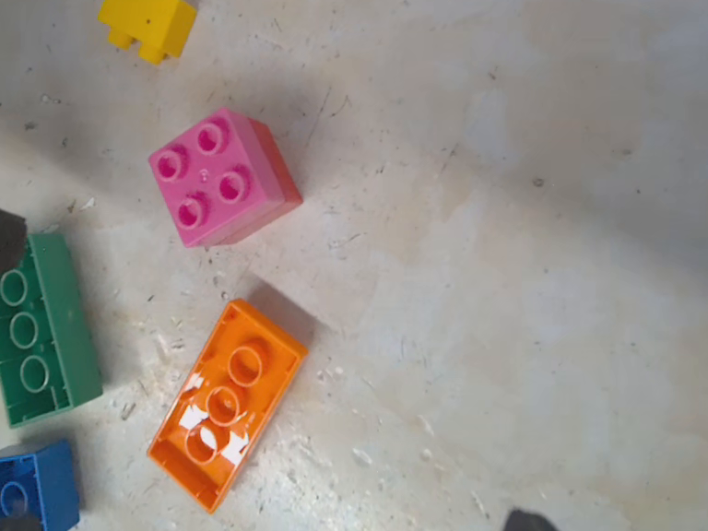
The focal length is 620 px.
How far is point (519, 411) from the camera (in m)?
0.195
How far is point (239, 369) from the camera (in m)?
0.217
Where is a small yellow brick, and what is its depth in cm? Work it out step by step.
Position in the image: (148, 14)
Endpoints: (102, 3), (187, 39)
Size in pixels = sqrt((187 - 102)^2 + (39 - 3)^2) = 92 px
Physical size: about 3.5 cm
Depth = focal length * physical size / size in pixels = 620 * 3.5 / 92 = 23.6 cm
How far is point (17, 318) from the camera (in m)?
0.238
